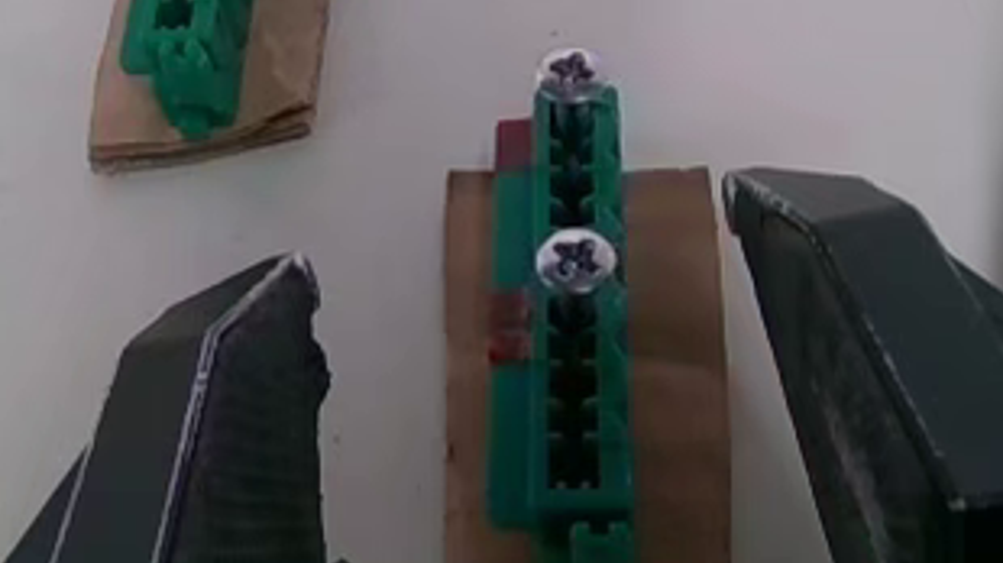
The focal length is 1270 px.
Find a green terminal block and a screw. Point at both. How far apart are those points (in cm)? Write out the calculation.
Green terminal block: at (561, 461), depth ≈ 9.8 cm
Screw: at (574, 257), depth ≈ 10.2 cm
Difference across the image ≈ 1.5 cm
Depth difference = 10.2 - 9.8 = 0.4 cm
Distance = sqrt(difference across the image^2 + depth difference^2) = sqrt(1.5^2 + 0.4^2) = 1.6 cm
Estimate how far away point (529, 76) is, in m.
0.132
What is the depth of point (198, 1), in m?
0.128
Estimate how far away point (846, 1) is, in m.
0.134
